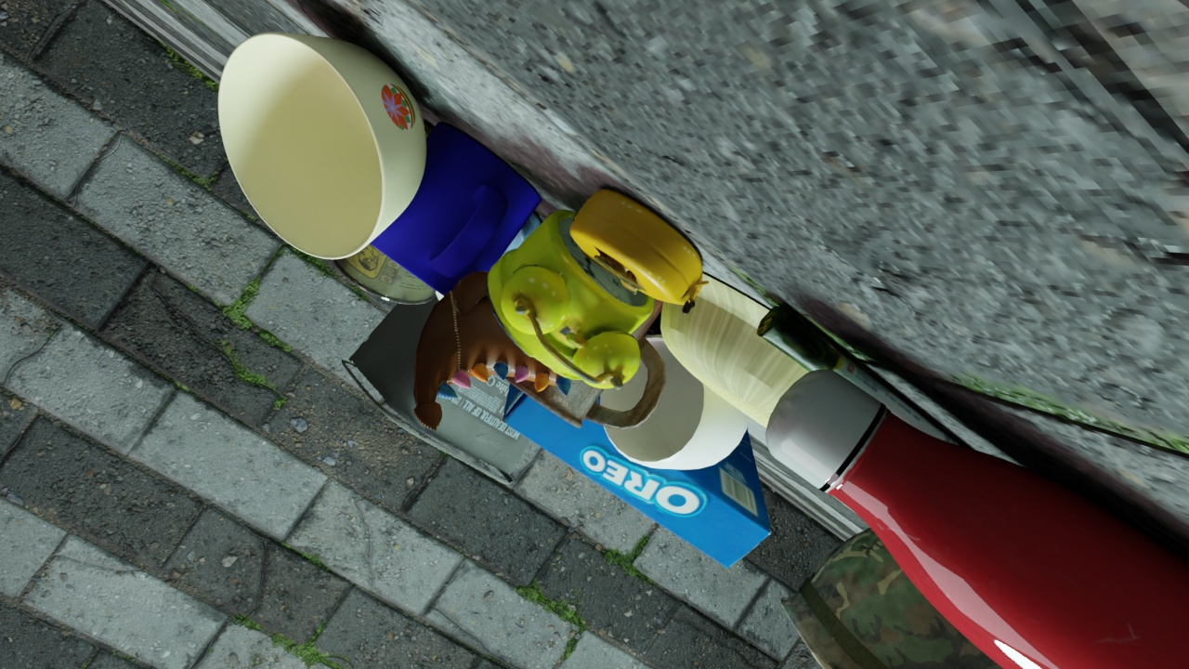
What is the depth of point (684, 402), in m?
0.578
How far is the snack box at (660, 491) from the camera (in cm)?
73.7
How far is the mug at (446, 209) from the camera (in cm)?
51.4
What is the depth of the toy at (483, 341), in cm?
47.6
